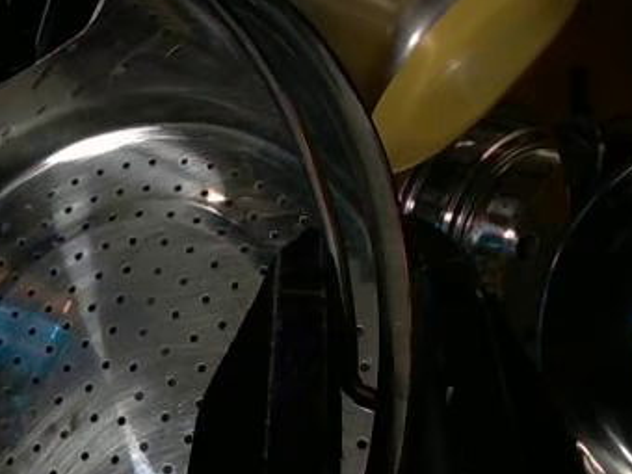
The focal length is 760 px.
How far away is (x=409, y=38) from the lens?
0.58 m

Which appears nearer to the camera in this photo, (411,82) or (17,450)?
(17,450)

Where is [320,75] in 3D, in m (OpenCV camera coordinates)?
(0.001, -0.021, 0.095)

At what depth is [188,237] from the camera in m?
0.16

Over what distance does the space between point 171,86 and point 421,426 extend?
9.7 cm

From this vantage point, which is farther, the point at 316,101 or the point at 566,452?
the point at 316,101

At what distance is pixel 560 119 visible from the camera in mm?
458

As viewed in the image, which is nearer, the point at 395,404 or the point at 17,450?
the point at 395,404

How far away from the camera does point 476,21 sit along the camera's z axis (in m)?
0.54

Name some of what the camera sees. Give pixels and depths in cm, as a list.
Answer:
- yellow plate [484,34]: 52.9 cm

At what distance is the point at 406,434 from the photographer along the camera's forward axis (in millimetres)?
79

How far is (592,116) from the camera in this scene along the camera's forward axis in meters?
0.45

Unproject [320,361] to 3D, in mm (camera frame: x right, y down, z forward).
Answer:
(0, 12, 77)

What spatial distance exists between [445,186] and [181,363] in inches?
13.93

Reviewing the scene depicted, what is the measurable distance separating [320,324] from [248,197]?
0.259 ft

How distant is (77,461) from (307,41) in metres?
0.10

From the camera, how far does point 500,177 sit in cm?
47.8

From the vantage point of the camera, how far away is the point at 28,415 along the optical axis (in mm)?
162
